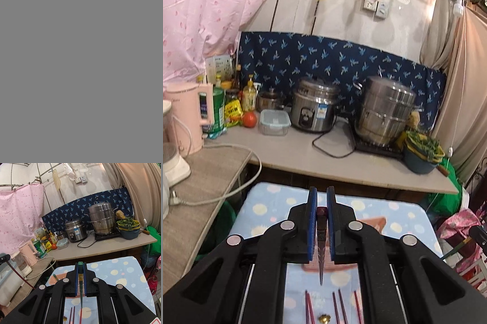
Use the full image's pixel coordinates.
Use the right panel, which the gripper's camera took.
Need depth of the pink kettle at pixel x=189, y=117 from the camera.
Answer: It's about 46.8 cm away.
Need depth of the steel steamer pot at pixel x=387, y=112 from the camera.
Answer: It's about 76.4 cm away.
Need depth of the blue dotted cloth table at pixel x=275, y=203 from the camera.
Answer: It's about 53.3 cm away.
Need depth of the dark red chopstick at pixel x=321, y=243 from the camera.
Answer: It's about 11.2 cm away.
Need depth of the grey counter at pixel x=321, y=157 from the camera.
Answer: It's about 75.3 cm away.
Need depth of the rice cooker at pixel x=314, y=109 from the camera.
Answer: It's about 84.9 cm away.
